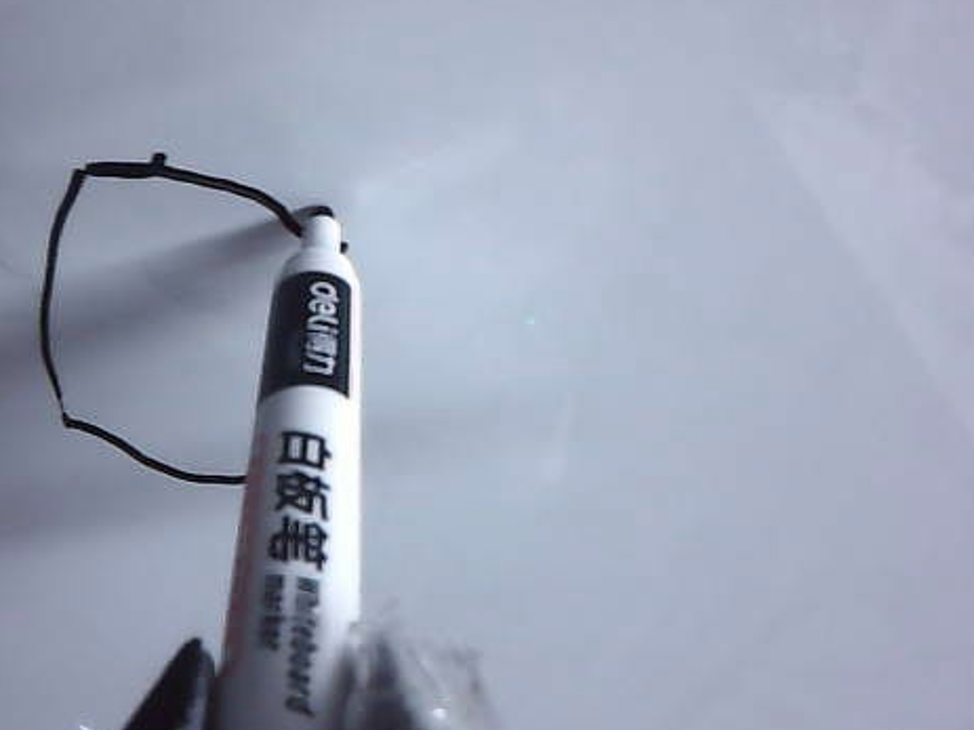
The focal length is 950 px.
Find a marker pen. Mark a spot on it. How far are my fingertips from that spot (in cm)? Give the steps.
Where the fingertips would meet: at (288, 659), depth ≈ 9.6 cm
Marker pen: at (293, 606), depth ≈ 8.9 cm
Forward = object depth - fingertip depth = 8.9 - 9.6 = -0.7 cm
Right of the fingertips ≈ 0.1 cm
Down from the fingertips ≈ -0.7 cm
Straight-line distance = sqrt(forward^2 + right^2 + down^2) = sqrt((-0.7)^2 + 0.1^2 + (-0.7)^2) = 1.0 cm
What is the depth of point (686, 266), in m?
0.176
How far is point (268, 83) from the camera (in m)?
0.177
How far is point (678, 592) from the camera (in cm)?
20.9
